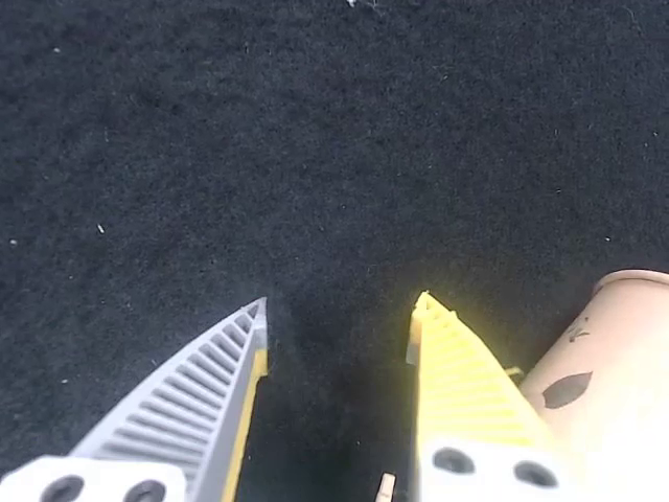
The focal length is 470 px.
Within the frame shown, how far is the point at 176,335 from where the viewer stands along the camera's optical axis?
14.0 centimetres

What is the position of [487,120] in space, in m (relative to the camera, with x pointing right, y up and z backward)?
(0.062, 0.046, -0.178)

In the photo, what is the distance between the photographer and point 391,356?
0.517 feet

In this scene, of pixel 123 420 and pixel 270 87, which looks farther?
pixel 270 87

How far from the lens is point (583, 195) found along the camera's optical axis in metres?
0.188

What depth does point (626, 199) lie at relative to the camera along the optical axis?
0.636 feet

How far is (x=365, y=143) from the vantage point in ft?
0.535

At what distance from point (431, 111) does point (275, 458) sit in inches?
5.03

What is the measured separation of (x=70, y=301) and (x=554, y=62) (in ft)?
0.637

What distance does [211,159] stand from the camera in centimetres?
14.9

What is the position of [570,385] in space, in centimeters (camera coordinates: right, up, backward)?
(6.8, -3.9, -13.1)

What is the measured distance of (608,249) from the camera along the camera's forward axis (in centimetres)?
18.8

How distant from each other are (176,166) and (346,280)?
2.54 inches

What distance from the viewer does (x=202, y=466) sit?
75mm

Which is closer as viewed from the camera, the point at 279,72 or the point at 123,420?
the point at 123,420

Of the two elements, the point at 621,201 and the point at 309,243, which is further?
the point at 621,201

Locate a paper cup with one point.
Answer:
(616, 345)
